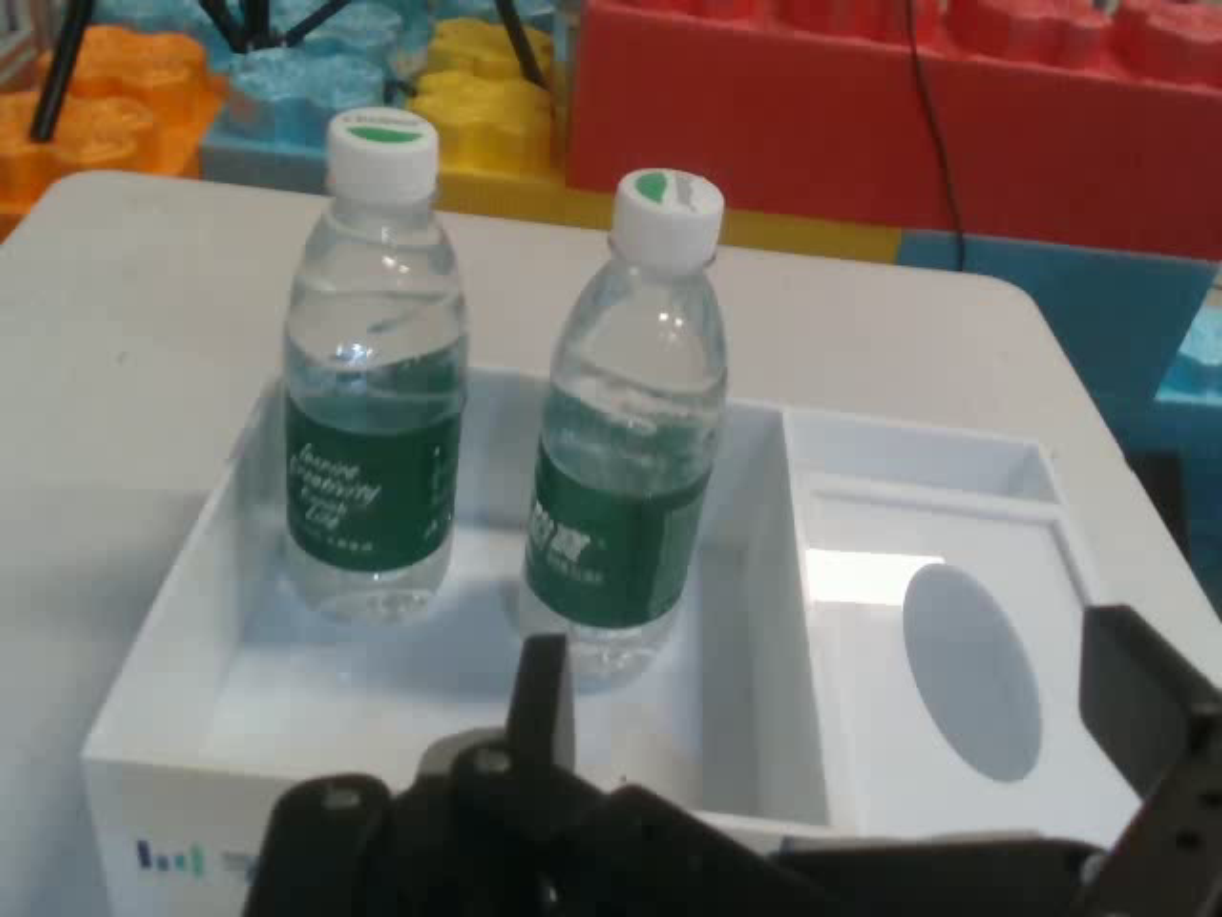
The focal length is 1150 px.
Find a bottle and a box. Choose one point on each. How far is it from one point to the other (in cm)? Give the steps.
Bottle: at (375, 325), depth ~ 35.5 cm
Box: at (783, 721), depth ~ 37.4 cm
Difference across the image ~ 18.0 cm
Depth difference = 37.4 - 35.5 = 1.9 cm
Straight-line distance = sqrt(difference across the image**2 + depth difference**2) = sqrt(18.0**2 + 1.9**2) = 18.1 cm
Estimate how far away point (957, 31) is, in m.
0.97
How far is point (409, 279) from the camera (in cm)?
35.5
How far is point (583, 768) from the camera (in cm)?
39.8
